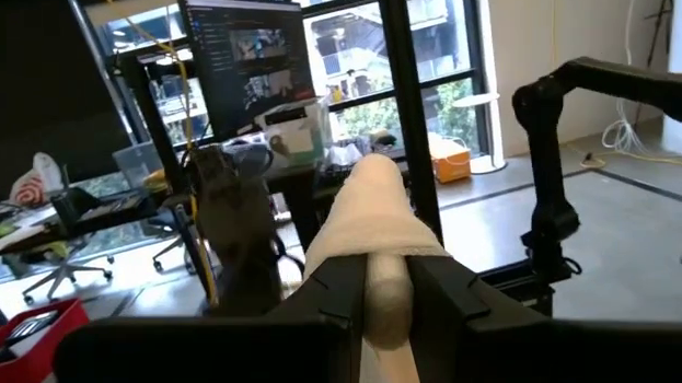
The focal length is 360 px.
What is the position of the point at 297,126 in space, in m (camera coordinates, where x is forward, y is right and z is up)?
(0.960, -0.119, 0.176)

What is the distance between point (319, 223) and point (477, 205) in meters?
1.939

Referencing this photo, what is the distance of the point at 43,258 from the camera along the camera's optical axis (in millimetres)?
2862

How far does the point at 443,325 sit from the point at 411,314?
0.058ft

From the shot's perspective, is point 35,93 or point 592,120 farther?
point 592,120

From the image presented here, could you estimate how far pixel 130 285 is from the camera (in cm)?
282.8

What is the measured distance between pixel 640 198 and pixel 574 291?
109.0cm

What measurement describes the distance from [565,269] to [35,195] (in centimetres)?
342.2

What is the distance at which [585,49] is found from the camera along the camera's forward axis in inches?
117.00

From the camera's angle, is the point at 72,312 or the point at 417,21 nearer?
the point at 72,312

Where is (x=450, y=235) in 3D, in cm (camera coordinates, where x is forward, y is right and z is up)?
(234.2, 72.6, -29.5)

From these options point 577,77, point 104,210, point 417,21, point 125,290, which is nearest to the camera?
point 577,77

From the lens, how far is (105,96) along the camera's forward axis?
2894 mm

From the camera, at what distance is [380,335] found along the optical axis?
0.272ft

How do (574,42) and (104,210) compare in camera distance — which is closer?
(104,210)

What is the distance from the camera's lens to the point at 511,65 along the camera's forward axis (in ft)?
9.915

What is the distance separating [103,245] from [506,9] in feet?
13.372

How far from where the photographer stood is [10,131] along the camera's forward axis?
2.845 metres

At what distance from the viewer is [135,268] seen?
3096 millimetres

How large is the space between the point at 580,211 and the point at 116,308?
3239mm

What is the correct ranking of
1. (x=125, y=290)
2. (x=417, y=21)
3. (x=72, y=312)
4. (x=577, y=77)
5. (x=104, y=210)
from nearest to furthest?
(x=577, y=77), (x=104, y=210), (x=72, y=312), (x=125, y=290), (x=417, y=21)

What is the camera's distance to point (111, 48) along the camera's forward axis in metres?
2.883

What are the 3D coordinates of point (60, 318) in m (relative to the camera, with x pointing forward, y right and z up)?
(2.189, -1.750, -0.797)
